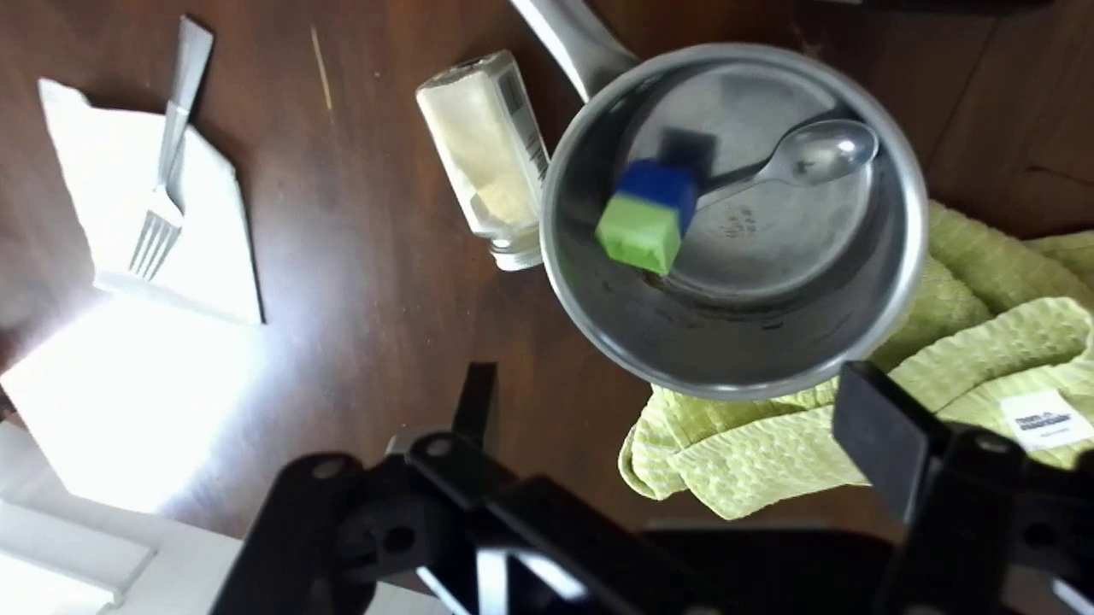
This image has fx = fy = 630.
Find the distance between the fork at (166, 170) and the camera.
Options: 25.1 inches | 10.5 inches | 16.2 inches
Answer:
16.2 inches
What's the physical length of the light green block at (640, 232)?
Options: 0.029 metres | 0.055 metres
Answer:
0.055 metres
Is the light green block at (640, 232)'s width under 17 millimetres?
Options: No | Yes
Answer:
No
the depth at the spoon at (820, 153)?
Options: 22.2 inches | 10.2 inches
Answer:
10.2 inches
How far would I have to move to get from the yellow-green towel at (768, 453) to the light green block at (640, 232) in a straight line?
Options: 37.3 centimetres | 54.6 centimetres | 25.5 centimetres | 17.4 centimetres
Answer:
17.4 centimetres
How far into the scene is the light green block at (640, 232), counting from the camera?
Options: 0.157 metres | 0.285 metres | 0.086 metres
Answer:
0.285 metres
